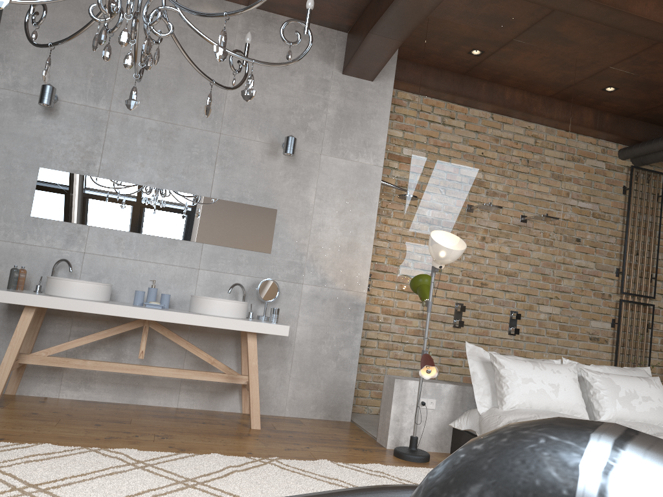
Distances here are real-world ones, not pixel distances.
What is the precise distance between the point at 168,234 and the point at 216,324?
945 millimetres

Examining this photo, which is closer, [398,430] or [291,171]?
[398,430]

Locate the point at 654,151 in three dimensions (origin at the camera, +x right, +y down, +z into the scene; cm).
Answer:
(290, -87, 515)

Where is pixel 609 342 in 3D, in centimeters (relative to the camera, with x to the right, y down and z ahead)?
(237, 80, 490)

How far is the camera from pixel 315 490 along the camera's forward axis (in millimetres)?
2936

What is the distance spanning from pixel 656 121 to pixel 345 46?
2887 mm

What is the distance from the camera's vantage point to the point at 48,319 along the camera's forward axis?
4.30m

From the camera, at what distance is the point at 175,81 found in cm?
466

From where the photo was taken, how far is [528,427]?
0.41 meters

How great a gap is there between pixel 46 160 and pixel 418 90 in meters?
3.37

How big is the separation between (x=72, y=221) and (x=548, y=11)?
395 cm

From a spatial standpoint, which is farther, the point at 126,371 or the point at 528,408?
the point at 126,371

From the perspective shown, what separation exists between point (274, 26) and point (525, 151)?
2.37 meters

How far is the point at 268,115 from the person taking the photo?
4855 millimetres

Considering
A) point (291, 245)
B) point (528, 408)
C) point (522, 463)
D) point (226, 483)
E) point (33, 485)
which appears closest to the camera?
point (522, 463)

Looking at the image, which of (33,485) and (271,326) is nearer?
(33,485)

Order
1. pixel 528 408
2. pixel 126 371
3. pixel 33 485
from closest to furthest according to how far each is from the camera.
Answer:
pixel 33 485 < pixel 528 408 < pixel 126 371

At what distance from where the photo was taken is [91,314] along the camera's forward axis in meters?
4.38

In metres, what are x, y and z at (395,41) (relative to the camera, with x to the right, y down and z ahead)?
(0.51, -1.62, 4.50)

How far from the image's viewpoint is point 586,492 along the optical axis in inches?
13.9

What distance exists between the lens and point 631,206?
16.6 feet

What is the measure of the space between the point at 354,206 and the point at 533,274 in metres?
1.60

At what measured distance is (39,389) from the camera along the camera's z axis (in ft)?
14.0
